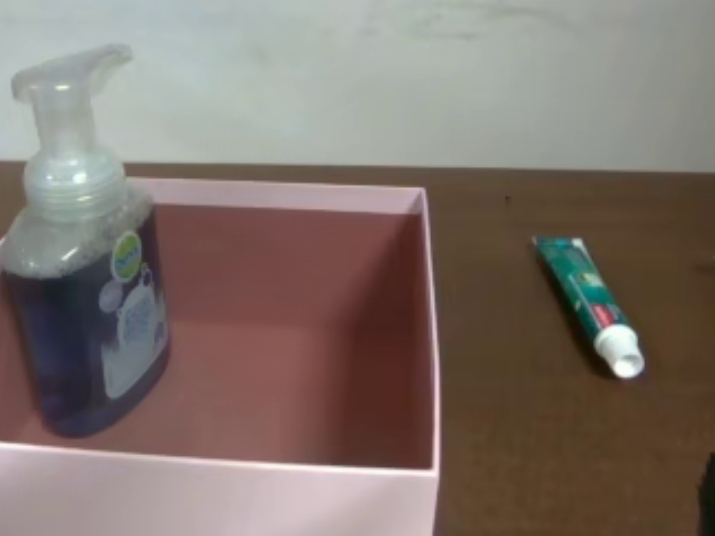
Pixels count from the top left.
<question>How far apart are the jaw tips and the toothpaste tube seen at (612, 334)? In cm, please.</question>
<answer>32.6 centimeters.</answer>
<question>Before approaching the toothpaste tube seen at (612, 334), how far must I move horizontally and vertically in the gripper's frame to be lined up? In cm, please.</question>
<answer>Right 15.5 centimeters; down 13.2 centimeters.</answer>
